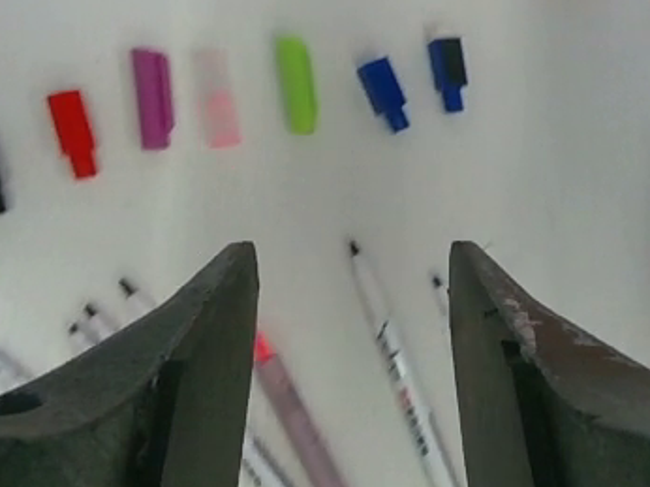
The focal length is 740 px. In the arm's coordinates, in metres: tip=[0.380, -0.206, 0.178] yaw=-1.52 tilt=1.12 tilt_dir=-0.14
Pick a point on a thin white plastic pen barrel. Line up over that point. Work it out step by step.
Thin white plastic pen barrel: pixel (262, 467)
Going straight down, the gripper lands at: (213, 288)
Offset right in the image ≈ 0.022 m
Offset up in the image ≈ -0.069 m
Image right, in the arm's axes = (cos(yaw), sin(yaw)) = (cos(-1.52), sin(-1.52)) = (0.051, -0.999)
Image up, in the arm's axes = (-sin(yaw), cos(yaw)) = (0.999, 0.051)
Move = offset right × image right + offset up × image up = 0.022 × (0.051, -0.999) + (-0.069) × (0.999, 0.051) = (-0.068, -0.025) m
New position = tip + move = (0.380, -0.206) + (-0.068, -0.025) = (0.312, -0.231) m
Length of the move = √((-0.068)² + (-0.025)²) = 0.072 m
Lined up before the move (within 0.02 m)? 0.072 ≥ 0.02, so no
